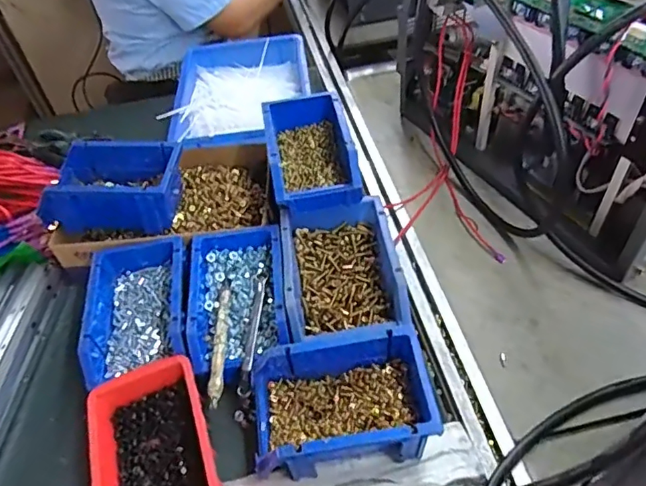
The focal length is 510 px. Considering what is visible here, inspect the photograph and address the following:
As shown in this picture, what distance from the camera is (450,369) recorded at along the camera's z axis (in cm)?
55.6

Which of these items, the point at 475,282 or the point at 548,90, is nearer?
the point at 548,90

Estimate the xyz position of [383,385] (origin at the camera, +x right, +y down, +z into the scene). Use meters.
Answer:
(0.058, 0.136, 0.494)

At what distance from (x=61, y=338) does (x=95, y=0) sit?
0.79m

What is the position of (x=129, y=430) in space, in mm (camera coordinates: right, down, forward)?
(-187, 180, 500)

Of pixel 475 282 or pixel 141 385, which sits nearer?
pixel 141 385

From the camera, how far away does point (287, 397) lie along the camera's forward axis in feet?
1.63

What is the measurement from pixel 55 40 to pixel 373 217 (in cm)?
139.3

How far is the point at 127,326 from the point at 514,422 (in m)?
0.42

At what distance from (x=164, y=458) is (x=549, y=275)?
483 mm

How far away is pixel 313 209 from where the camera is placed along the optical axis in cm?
59.3

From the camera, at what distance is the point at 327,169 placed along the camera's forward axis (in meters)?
0.64

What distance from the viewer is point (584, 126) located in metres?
0.60

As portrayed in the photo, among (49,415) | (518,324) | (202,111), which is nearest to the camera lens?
(49,415)

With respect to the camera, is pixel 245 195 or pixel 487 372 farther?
pixel 245 195

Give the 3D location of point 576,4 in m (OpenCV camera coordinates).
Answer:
(0.284, -0.268, 0.569)

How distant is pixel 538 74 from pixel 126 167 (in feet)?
1.69

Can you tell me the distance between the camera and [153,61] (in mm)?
1126

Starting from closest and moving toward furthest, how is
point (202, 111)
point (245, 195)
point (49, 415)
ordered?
point (49, 415)
point (245, 195)
point (202, 111)

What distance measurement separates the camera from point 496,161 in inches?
31.02

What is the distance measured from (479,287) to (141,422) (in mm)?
406

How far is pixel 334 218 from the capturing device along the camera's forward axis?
0.61 m

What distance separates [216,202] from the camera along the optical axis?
67.4 cm
